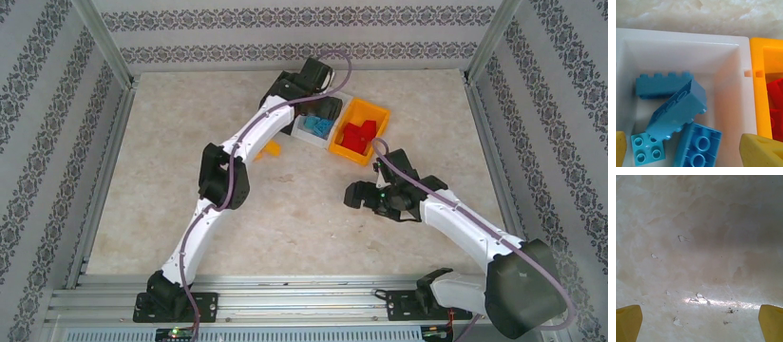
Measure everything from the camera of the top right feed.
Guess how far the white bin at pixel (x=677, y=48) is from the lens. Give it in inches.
5.5 inches.
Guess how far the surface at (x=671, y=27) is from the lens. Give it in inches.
8.6 inches.
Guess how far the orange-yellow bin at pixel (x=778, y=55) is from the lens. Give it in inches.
6.4 inches.
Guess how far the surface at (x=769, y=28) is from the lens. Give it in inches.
9.7 inches.
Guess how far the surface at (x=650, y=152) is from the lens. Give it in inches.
6.1 inches.
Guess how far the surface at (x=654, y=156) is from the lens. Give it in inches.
6.1 inches.
